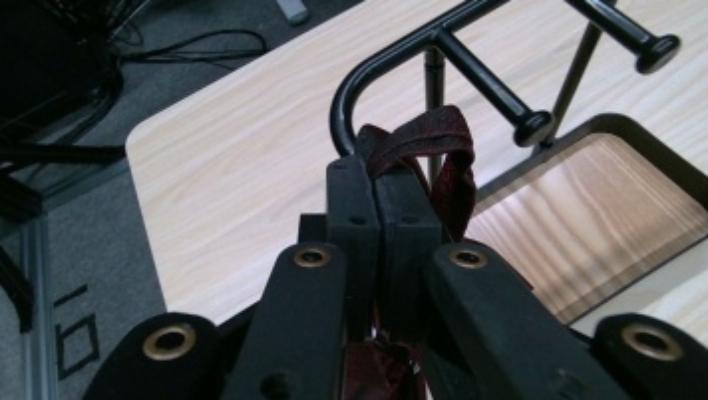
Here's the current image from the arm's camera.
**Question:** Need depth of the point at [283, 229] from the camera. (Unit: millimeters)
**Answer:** Roughly 342 mm.

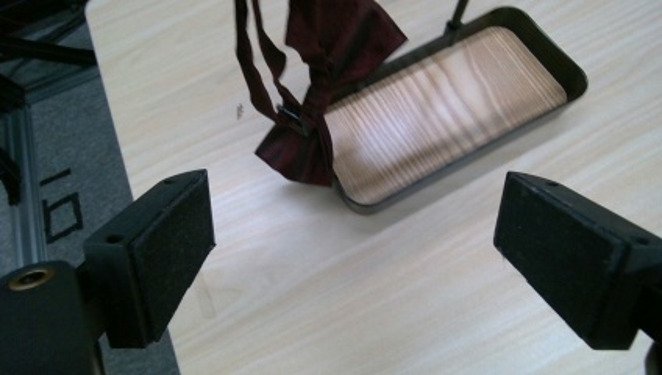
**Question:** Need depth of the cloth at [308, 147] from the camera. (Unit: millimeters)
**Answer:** Roughly 225 mm.

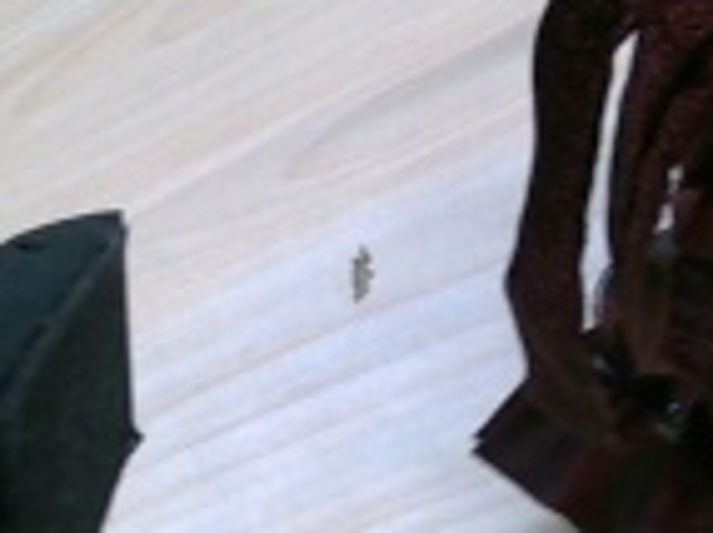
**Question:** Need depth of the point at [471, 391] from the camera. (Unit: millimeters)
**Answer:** Roughly 278 mm.

